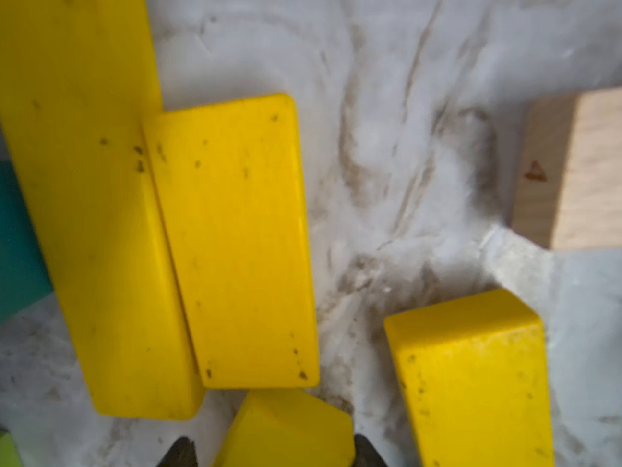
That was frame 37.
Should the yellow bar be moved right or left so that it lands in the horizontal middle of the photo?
Left.
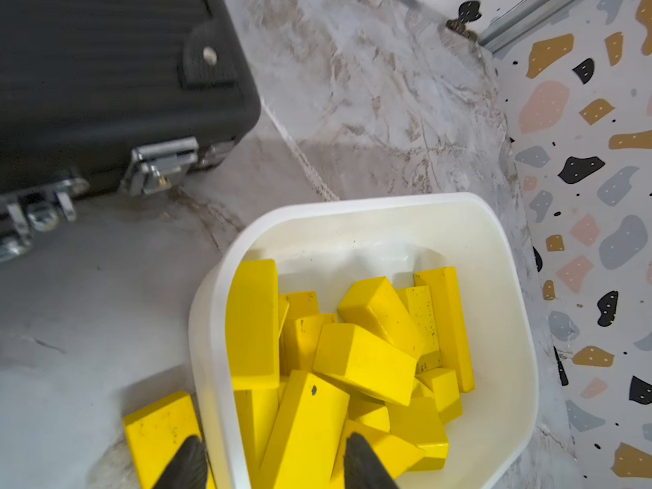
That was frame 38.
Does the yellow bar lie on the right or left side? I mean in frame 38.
Right.
